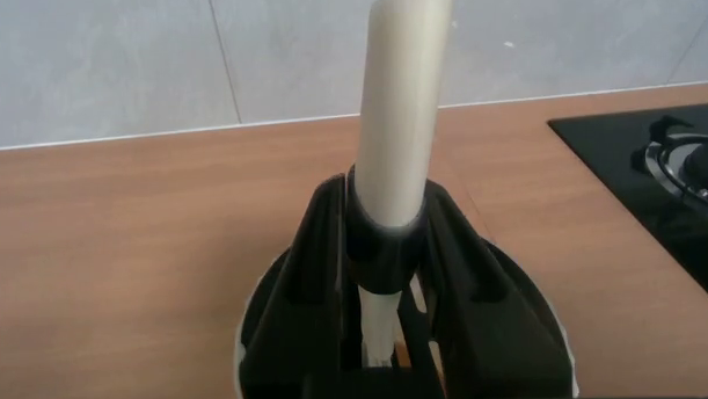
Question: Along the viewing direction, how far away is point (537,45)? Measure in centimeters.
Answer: The camera is 61.6 centimeters from point (537,45).

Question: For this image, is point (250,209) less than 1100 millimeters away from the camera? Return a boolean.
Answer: true

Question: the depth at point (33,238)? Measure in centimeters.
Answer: Around 41.8 centimeters.

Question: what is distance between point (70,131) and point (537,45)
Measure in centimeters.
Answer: I'd say 75.2 centimeters.

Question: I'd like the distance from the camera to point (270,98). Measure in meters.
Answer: Around 0.600 meters.

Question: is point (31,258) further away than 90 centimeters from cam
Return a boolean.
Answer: false

